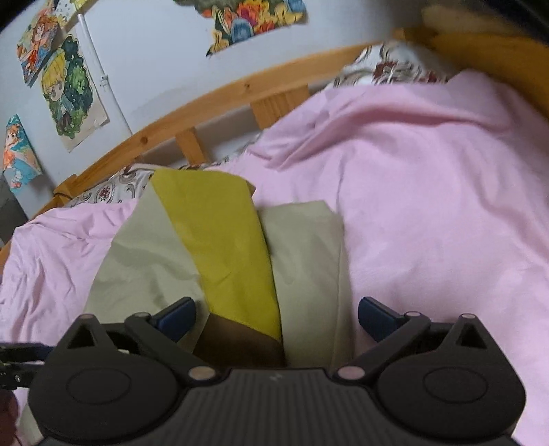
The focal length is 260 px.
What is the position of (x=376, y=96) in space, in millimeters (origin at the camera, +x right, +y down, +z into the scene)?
(86, -126, 187)

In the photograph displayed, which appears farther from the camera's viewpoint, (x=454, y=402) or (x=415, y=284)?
(x=415, y=284)

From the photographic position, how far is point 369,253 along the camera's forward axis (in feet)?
0.589

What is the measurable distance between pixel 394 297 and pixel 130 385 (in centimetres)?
15.0

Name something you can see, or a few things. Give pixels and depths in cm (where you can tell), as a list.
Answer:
- yellow-green panel [223,247]
- wooden bed rail [213,100]: 44.8 cm

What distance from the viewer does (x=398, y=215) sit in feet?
0.598

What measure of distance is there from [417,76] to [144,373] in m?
0.348

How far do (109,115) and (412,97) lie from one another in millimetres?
743

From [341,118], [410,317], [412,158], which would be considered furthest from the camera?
[341,118]

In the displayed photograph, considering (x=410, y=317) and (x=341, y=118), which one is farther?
(x=341, y=118)

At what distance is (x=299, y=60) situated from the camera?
0.384 metres

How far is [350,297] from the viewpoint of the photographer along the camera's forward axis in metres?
0.161

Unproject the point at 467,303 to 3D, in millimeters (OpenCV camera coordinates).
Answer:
(110, 38, 115)

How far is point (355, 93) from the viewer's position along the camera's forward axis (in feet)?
0.667

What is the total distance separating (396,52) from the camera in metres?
0.242

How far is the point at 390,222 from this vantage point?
184 mm

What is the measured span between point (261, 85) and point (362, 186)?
0.340m

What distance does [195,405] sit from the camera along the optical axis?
1.62 inches
